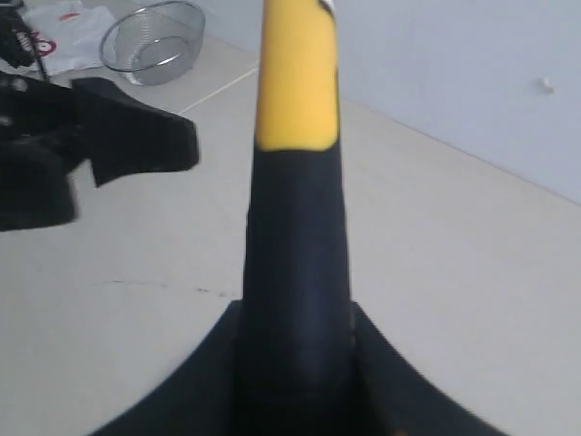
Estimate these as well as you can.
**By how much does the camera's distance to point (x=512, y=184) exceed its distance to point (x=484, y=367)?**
14.7 cm.

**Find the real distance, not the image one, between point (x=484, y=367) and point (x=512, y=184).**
24.8 cm.

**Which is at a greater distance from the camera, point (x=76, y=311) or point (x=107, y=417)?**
Point (x=76, y=311).

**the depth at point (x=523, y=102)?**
50.1 cm.

